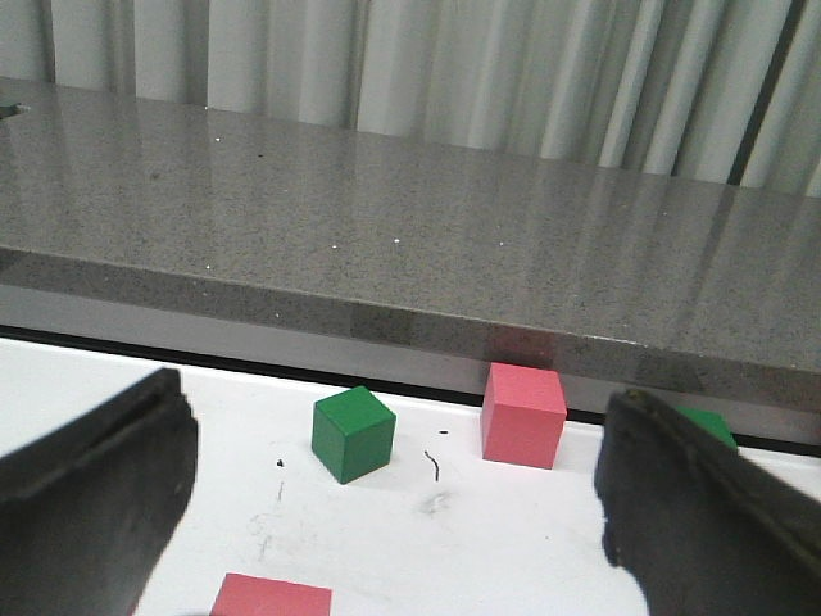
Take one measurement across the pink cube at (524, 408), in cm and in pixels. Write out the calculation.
Actual span ≈ 8.2 cm
Endpoints: (516, 463), (531, 368)
Span in pixels = √((531 - 516)² + (463 - 368)²) = 96 px
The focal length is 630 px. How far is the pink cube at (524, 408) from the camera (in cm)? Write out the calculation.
Distance = focal length · actual span / span in pixels = 630 · 8.2 / 96 = 53.8 cm
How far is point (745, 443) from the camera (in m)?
0.59
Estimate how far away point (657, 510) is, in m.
0.09
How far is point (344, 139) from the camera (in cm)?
106.3
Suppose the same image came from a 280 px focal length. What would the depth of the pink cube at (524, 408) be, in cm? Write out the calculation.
Distance = focal length · actual span / span in pixels = 280 · 8.2 / 96 = 23.9 cm
